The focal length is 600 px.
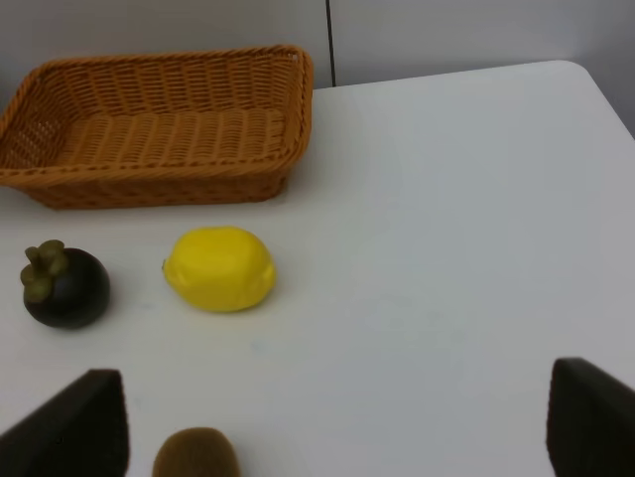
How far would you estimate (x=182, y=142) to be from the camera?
0.62 metres

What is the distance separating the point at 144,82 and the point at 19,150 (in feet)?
0.47

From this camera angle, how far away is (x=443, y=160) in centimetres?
57.0

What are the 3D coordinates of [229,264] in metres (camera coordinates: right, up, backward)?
(-0.063, -0.016, -0.435)

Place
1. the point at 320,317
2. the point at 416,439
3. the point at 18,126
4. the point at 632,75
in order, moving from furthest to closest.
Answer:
the point at 632,75
the point at 18,126
the point at 320,317
the point at 416,439

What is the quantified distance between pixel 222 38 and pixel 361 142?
19.8cm

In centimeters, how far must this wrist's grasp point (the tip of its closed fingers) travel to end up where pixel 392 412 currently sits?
29.9

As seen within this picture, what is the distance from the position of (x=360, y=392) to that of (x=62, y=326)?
0.747 ft

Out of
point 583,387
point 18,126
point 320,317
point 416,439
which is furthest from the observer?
point 18,126

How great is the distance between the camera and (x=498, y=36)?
0.65 m

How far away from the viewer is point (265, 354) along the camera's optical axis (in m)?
0.44

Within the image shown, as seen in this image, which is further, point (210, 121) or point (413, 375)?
point (210, 121)

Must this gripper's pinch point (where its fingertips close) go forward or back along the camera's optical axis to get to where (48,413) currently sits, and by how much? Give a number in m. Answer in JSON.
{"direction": "back", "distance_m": 0.022}

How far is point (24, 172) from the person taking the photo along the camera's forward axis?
19.68 inches

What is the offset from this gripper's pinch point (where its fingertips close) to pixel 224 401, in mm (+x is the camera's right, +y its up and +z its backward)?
(-68, -81, -299)

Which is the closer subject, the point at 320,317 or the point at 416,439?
the point at 416,439

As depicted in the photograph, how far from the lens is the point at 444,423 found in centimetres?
39.6

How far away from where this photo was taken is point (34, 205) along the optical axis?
57.3cm

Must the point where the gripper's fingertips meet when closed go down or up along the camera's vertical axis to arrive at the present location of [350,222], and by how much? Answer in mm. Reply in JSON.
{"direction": "up", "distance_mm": 49}

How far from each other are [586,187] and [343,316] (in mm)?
251

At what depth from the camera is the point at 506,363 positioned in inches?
16.58

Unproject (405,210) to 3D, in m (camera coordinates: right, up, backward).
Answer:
(0.080, 0.029, -0.529)

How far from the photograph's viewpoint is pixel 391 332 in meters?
0.45

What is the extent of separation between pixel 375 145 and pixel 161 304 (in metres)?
0.26

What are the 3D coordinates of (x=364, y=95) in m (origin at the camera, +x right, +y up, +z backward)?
(0.053, 0.159, -0.650)

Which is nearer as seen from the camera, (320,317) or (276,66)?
(320,317)

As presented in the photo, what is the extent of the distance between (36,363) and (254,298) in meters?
0.17
